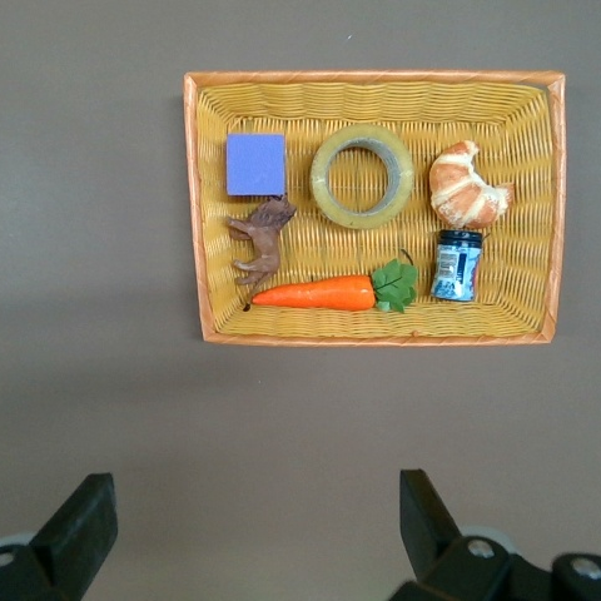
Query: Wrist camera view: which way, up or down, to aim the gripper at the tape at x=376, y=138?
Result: up
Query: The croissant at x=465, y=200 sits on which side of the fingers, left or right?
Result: right
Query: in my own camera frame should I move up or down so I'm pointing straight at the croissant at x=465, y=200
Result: up
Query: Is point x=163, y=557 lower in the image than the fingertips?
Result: yes
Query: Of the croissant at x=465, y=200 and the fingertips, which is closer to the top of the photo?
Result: the croissant at x=465, y=200
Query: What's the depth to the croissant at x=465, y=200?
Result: 0.520 metres
